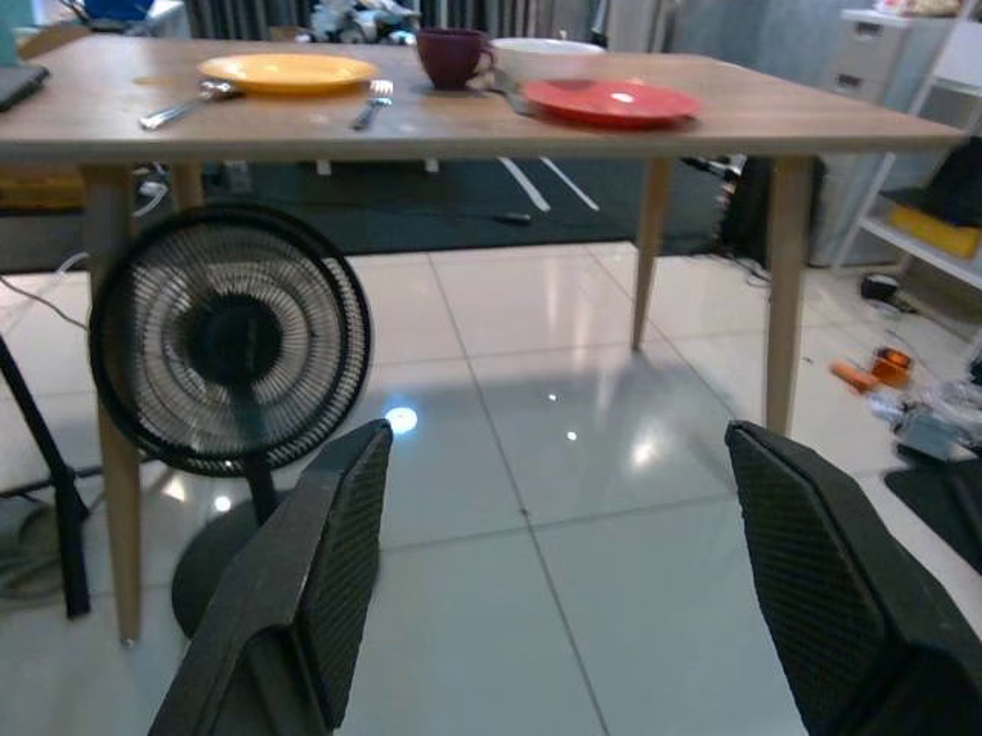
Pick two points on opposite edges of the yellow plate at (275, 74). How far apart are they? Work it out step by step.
Real span ≈ 20.1 cm
Edge pixels: (203, 74), (376, 74)
Apparent span = 376 - 203 = 173 px
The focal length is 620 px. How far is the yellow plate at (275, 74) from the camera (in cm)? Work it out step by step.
Depth = focal length * real span / apparent span = 620 * 20.1 / 173 = 72.0 cm
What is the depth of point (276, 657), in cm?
6.6
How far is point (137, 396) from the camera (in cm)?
68.0
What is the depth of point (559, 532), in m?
1.072
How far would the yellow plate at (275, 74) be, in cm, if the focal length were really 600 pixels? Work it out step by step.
Depth = focal length * real span / apparent span = 600 * 20.1 / 173 = 69.7 cm
